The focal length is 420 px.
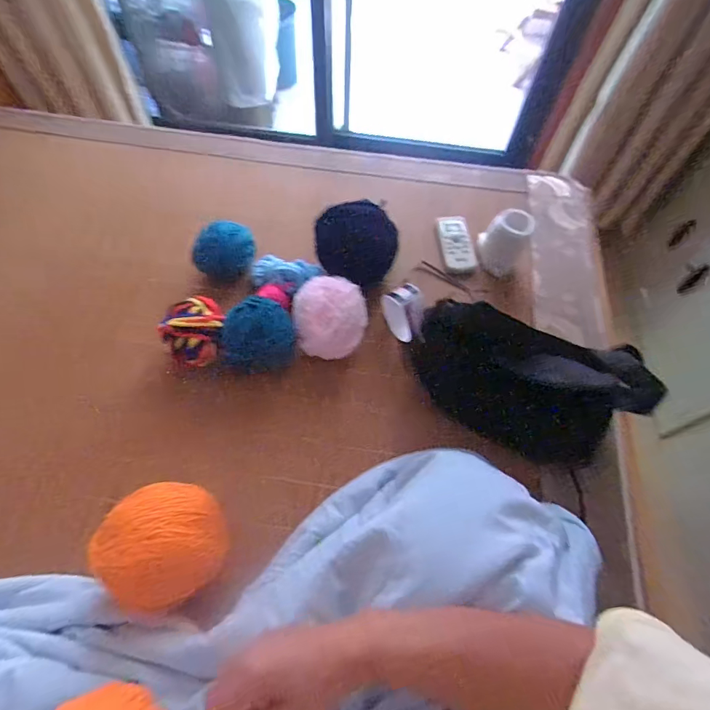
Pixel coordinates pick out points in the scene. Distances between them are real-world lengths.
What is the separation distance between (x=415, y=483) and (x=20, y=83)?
162.5 centimetres

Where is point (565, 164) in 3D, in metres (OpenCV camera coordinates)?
(0.597, -0.541, 1.189)

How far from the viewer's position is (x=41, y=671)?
1.361 feet

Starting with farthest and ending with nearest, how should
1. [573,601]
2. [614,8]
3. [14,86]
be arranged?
[14,86] > [614,8] > [573,601]

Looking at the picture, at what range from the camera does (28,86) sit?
1254 mm

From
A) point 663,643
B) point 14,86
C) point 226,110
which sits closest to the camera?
point 663,643

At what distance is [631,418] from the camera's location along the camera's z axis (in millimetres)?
503

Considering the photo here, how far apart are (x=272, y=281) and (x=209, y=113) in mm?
1491

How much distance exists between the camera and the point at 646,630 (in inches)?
11.62

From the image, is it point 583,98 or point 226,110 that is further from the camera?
point 226,110

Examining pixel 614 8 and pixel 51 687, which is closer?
pixel 51 687

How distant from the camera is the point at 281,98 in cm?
205.2

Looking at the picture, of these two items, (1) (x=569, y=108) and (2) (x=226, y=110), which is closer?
(1) (x=569, y=108)

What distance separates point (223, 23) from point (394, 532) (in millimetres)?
1906

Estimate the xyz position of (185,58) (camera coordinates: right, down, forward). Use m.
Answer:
(-0.671, -1.171, 1.656)

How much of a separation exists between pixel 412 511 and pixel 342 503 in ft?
0.47

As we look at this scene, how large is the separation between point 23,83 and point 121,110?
0.26 m

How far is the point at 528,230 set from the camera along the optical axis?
67.8 cm

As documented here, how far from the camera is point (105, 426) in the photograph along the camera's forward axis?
3.232ft

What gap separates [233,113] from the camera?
179.4 centimetres

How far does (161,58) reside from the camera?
5.388ft

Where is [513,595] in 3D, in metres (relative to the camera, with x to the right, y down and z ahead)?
(0.143, 0.217, 0.378)

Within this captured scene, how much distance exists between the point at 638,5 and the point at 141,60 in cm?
165.7
